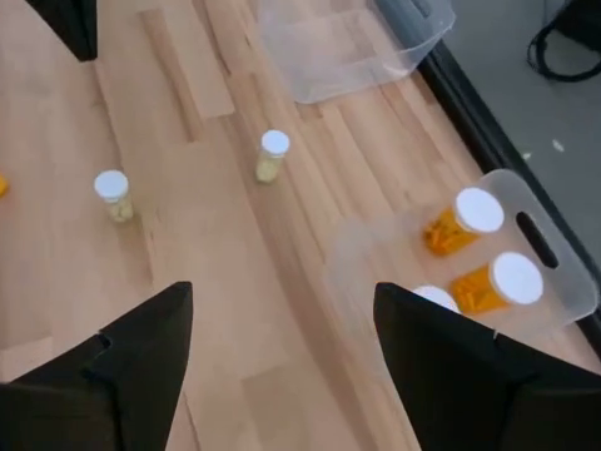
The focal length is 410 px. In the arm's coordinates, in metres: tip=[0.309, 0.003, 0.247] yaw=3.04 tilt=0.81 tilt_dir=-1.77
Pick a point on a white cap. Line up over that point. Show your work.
White cap: pixel (516, 276)
Spot straight below the gripper: (232, 383)
Error right in the image ≈ 0.234 m
Error up in the image ≈ 0.080 m
Image right, in the arm's axes = (cos(yaw), sin(yaw)) = (cos(3.04), sin(3.04)) = (-0.995, 0.101)
Image up, in the arm's axes = (-sin(yaw), cos(yaw)) = (-0.101, -0.995)
Move = error right × image right + error up × image up = 0.234 × (-0.995, 0.101) + 0.080 × (-0.101, -0.995) = (-0.241, -0.056) m
Goal = tip + move = (0.309, 0.003) + (-0.241, -0.056) = (0.068, -0.053) m
Length of the move = √((-0.241)² + (-0.056)²) = 0.247 m
Lined up before the move (within 0.02 m)? 0.247 ≥ 0.02, so no
